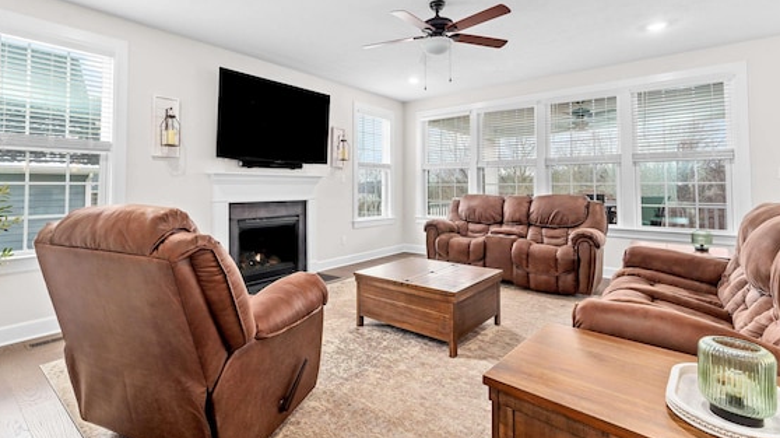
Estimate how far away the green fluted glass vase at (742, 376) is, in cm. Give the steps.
Edges: (738, 338), (738, 424)
Real size ≈ 18.6 cm
Apparent size = 424 − 338 = 86 px
Focal length ≈ 380 px
Depth = focal length × real size ÷ apparent size = 380 × 18.6 ÷ 86 = 82.2 cm
